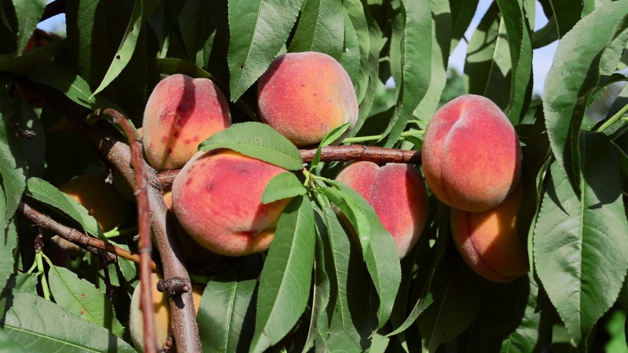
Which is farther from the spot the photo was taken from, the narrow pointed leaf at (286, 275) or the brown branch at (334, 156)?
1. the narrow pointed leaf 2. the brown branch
2.
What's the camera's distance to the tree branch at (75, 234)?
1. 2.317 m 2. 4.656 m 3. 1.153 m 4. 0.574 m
4.
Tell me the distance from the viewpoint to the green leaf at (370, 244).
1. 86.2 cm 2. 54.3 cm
2.
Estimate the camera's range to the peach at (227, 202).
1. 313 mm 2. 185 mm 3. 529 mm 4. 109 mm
3.
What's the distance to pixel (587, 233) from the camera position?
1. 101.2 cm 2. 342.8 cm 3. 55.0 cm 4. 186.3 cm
3.
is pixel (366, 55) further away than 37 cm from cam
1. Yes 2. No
1.
